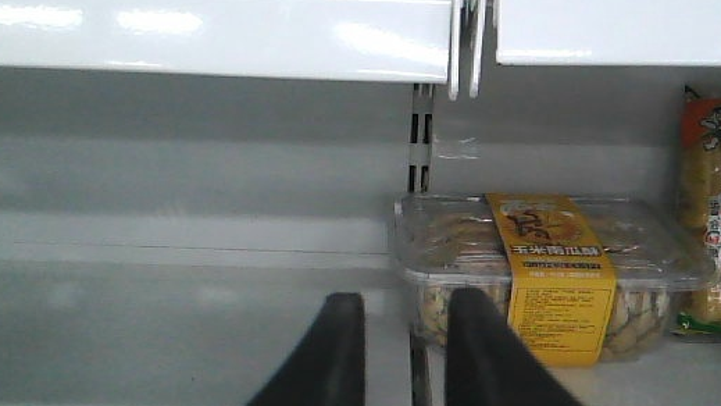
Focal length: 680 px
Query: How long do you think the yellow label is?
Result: Around 5.8 inches
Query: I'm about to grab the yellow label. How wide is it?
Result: Around 3.0 inches
